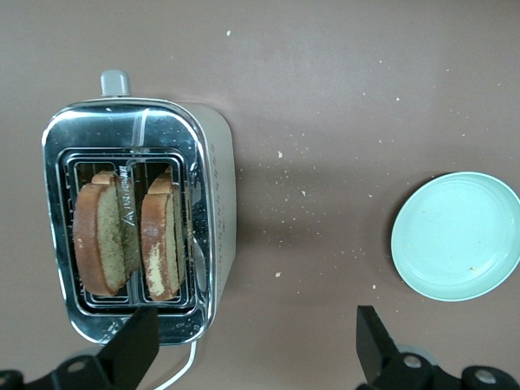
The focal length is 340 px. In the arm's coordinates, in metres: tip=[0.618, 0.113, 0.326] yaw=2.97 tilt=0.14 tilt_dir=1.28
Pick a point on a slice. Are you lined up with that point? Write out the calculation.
Slice: pixel (97, 231)
Going straight down, the gripper lands at: (276, 177)
Offset right in the picture ≈ -0.138 m
Offset up in the picture ≈ 0.004 m
Picture right, in the arm's axes = (cos(yaw), sin(yaw)) = (cos(2.97), sin(2.97)) = (-0.985, 0.171)
Picture up, in the arm's axes = (-sin(yaw), cos(yaw)) = (-0.171, -0.985)
Move = offset right × picture right + offset up × picture up = -0.138 × (-0.985, 0.171) + 0.004 × (-0.171, -0.985) = (0.135, -0.028) m
Target = tip + move = (0.618, 0.113) + (0.135, -0.028) = (0.753, 0.085) m
Length of the move = √(0.135² + (-0.028)²) = 0.138 m
Lined up (within 0.02 m)? 0.138 ≥ 0.02, so no
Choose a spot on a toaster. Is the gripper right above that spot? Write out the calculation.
Toaster: pixel (133, 138)
Going straight down, the gripper lands at: (276, 177)
Offset right in the picture ≈ -0.119 m
Offset up in the picture ≈ 0.074 m
Picture right, in the arm's axes = (cos(yaw), sin(yaw)) = (cos(2.97), sin(2.97)) = (-0.985, 0.171)
Picture up, in the arm's axes = (-sin(yaw), cos(yaw)) = (-0.171, -0.985)
Move = offset right × picture right + offset up × picture up = -0.119 × (-0.985, 0.171) + 0.074 × (-0.171, -0.985) = (0.105, -0.093) m
Target = tip + move = (0.618, 0.113) + (0.105, -0.093) = (0.723, 0.020) m
Length of the move = √(0.105² + (-0.093)²) = 0.140 m
Lined up (within 0.02 m)? 0.140 ≥ 0.02, so no
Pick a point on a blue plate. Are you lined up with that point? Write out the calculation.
Blue plate: pixel (459, 238)
Going straight down, the gripper lands at: (276, 177)
Offset right in the picture ≈ 0.275 m
Offset up in the picture ≈ -0.099 m
Picture right, in the arm's axes = (cos(yaw), sin(yaw)) = (cos(2.97), sin(2.97)) = (-0.985, 0.171)
Picture up, in the arm's axes = (-sin(yaw), cos(yaw)) = (-0.171, -0.985)
Move = offset right × picture right + offset up × picture up = 0.275 × (-0.985, 0.171) + (-0.099) × (-0.171, -0.985) = (-0.254, 0.145) m
Target = tip + move = (0.618, 0.113) + (-0.254, 0.145) = (0.364, 0.258) m
Length of the move = √((-0.254)² + 0.145²) = 0.292 m
Lined up (within 0.02 m)? 0.292 ≥ 0.02, so no
